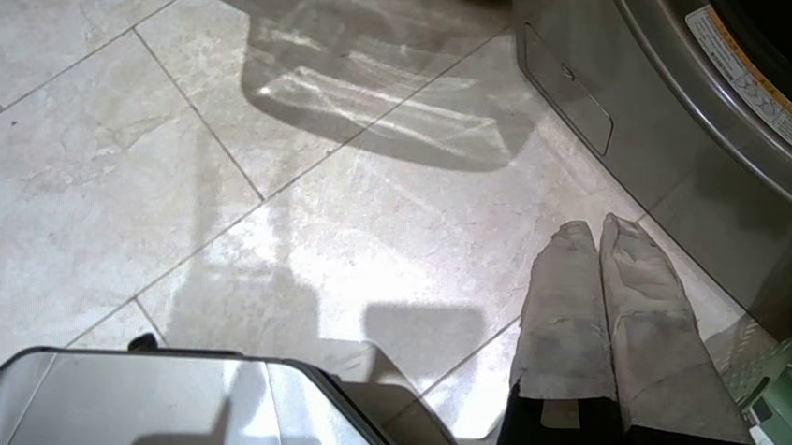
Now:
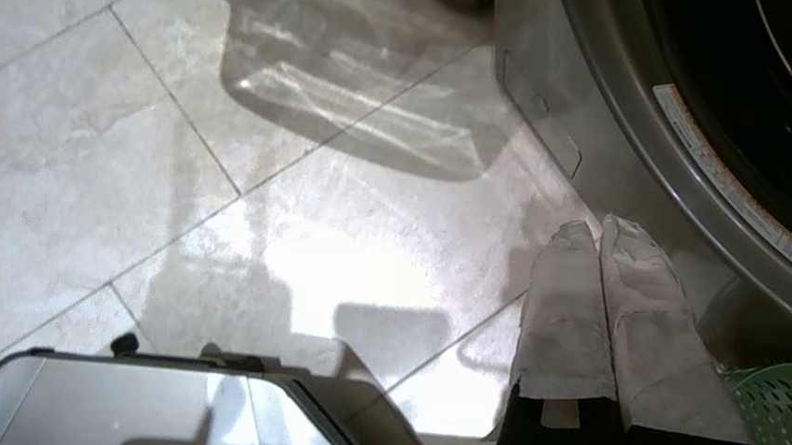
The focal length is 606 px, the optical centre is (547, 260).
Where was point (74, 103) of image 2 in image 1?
[99, 122]
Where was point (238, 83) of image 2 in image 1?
[258, 90]
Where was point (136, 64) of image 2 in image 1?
[159, 80]
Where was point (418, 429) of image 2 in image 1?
[456, 434]
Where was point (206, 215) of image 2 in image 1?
[230, 223]
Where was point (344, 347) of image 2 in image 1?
[375, 350]
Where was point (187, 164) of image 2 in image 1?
[210, 173]
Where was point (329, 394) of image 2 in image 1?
[360, 399]
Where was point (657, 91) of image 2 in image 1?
[690, 20]
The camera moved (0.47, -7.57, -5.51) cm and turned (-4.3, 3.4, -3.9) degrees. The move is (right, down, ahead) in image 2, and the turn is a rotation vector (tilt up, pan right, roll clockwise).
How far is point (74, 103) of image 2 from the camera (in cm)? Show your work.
In image 1: (99, 122)
Lens distortion: small
With the camera's turn undone = (99, 122) rotated by (4.3, -3.4, 3.9) degrees = (42, 31)
Parallax in y = 31 − 103 = -72 px
Pixels from centre = 31 − 260 = -229 px
Depth = (focal length × move down − pixels from centre × move ahead) / parallax = (606 × (-7.57) − (-229) × (-5.51)) / (-72) = (-4587.42 − 1261.79) / (-72) = -5849.21 / (-72) = 81.2 cm
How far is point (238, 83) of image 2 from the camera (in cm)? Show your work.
In image 1: (258, 90)
Lens distortion: small
With the camera's turn undone = (258, 90) rotated by (4.3, -3.4, 3.9) degrees = (219, 12)
Parallax in y = 12 − 83 = -71 px
Pixels from centre = 12 − 260 = -248 px
Depth = (focal length × move down − pixels from centre × move ahead) / parallax = (606 × (-7.57) − (-248) × (-5.51)) / (-71) = (-4587.42 − 1366.48) / (-71) = -5953.9 / (-71) = 83.9 cm
